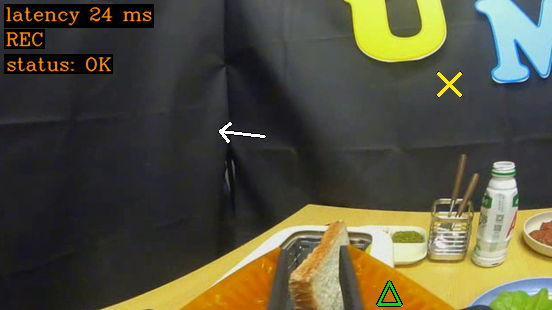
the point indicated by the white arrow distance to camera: 100.0cm.
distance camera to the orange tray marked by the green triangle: 9.2cm.
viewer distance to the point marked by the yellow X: 66.8cm.
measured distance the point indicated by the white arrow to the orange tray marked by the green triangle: 95.1cm.
